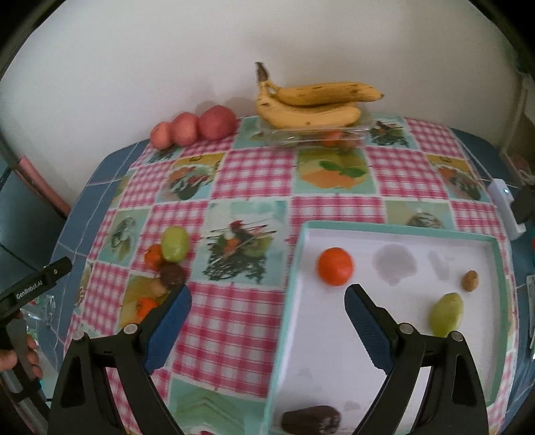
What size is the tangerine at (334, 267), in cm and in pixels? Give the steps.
True span: about 3.6 cm
Opposite edges: (323, 280), (347, 252)
Span in pixels = sqrt((347 - 323)^2 + (280 - 252)^2) = 37 px
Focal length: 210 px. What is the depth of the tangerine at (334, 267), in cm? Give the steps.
Distance = focal length * true span / span in pixels = 210 * 3.6 / 37 = 20.4 cm
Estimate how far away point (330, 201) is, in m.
0.25
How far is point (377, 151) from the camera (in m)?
0.29
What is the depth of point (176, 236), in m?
0.24
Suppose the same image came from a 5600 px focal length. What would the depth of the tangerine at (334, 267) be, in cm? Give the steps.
Distance = focal length * true span / span in pixels = 5600 * 3.6 / 37 = 544.9 cm
